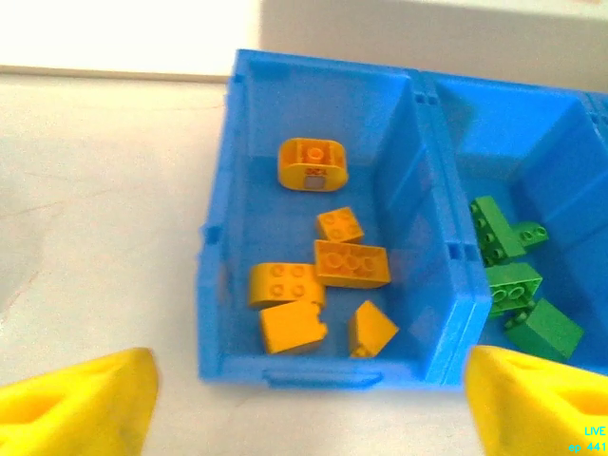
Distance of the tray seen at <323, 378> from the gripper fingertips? 15.3cm
